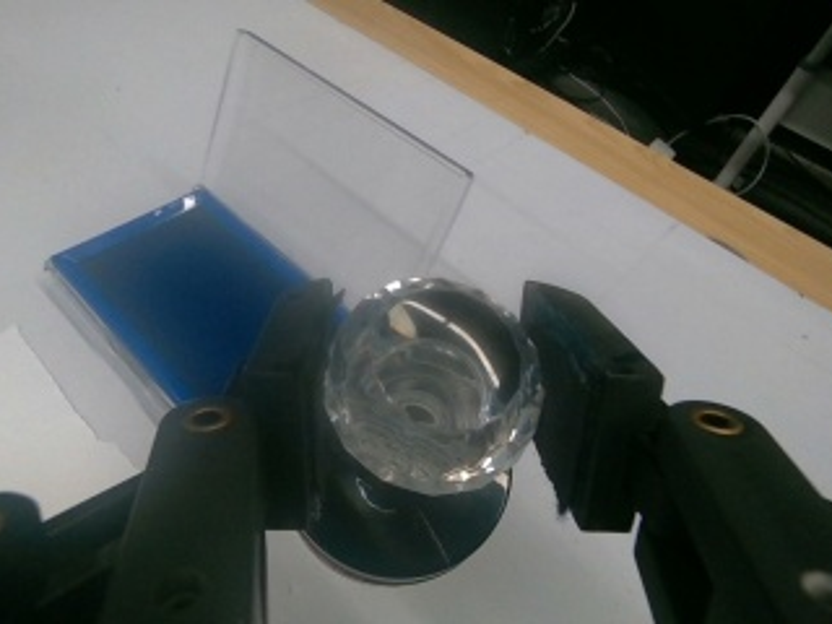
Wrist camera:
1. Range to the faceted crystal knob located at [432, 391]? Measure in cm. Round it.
9 centimetres
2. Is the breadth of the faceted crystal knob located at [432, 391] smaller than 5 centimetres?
yes
